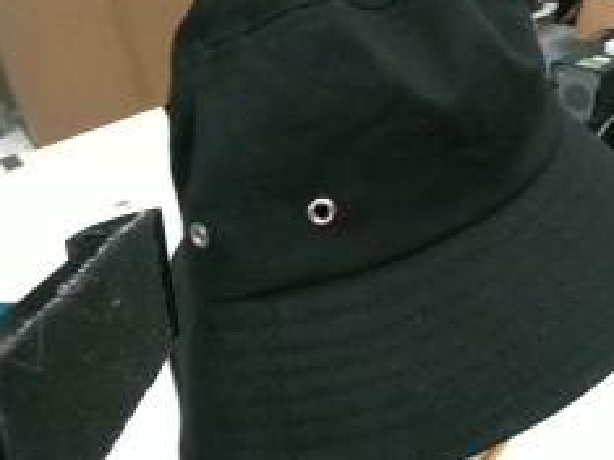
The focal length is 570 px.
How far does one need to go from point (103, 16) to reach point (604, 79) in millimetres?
1621

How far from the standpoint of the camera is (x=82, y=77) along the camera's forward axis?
6.664ft

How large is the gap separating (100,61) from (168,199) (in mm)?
1645

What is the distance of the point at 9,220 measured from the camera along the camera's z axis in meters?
0.598

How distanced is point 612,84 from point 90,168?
1.507m

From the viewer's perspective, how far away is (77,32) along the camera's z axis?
1.948 metres

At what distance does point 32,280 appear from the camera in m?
0.506

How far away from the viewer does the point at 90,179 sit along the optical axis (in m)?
0.651

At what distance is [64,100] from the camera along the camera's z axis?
6.704 feet

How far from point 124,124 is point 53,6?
53.91 inches

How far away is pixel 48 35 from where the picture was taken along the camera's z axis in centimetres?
191.4

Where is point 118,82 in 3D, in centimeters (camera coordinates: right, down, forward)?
(-66.0, -52.7, 208.9)

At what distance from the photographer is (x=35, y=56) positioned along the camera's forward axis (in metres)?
1.935

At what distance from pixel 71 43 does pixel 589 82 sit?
65.16 inches

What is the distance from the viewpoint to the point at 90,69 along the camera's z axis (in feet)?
6.655

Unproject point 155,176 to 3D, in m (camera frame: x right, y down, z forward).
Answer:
(-0.161, -0.059, 0.635)

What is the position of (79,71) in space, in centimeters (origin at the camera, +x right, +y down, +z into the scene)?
(-76.6, -54.1, 201.5)
